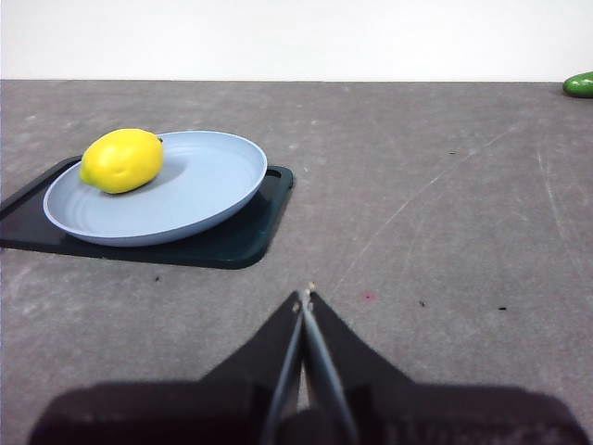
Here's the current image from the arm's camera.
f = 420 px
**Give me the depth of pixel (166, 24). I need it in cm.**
About 72.0 centimetres.

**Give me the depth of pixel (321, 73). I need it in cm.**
About 73.1 centimetres.

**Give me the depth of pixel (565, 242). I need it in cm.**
About 33.9 centimetres.

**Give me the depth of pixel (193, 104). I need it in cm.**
About 65.4 centimetres.

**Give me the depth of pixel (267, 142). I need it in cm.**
About 53.0 centimetres.

